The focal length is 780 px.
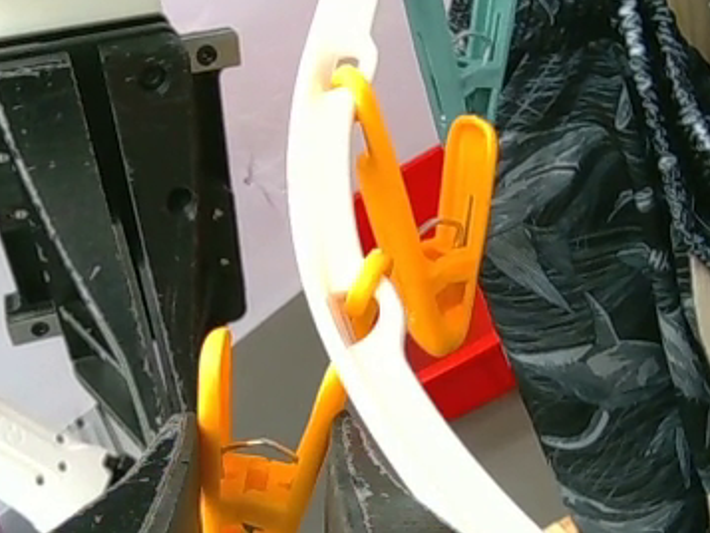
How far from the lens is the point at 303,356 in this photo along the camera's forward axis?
80.6cm

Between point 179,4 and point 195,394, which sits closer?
point 195,394

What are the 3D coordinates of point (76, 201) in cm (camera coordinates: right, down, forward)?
(-7.1, -1.7, 19.6)

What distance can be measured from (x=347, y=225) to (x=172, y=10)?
70.9 centimetres

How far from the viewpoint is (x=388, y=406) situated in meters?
0.117

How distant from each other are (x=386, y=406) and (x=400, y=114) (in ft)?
2.794

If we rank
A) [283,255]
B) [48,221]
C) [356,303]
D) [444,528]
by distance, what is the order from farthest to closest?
[283,255], [48,221], [356,303], [444,528]

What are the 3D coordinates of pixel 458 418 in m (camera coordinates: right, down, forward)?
(0.086, 0.129, 0.659)

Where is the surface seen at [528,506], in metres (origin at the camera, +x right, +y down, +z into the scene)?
(0.128, 0.178, 0.579)

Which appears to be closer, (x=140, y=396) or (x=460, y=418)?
(x=140, y=396)

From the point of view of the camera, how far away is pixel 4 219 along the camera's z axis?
0.709 feet

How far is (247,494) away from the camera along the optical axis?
0.459 feet

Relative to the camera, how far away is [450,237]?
170 millimetres

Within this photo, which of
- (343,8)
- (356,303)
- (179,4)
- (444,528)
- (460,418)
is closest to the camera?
(444,528)

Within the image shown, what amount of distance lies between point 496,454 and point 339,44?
510 millimetres

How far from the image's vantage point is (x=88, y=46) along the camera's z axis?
197 mm

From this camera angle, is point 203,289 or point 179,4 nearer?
point 203,289

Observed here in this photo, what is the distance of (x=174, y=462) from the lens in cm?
11.2

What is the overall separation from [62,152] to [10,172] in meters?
0.023

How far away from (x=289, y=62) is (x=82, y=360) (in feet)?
2.214

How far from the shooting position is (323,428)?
13.6 centimetres

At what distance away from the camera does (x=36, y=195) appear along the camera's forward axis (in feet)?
0.637

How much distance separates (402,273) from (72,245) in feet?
0.308
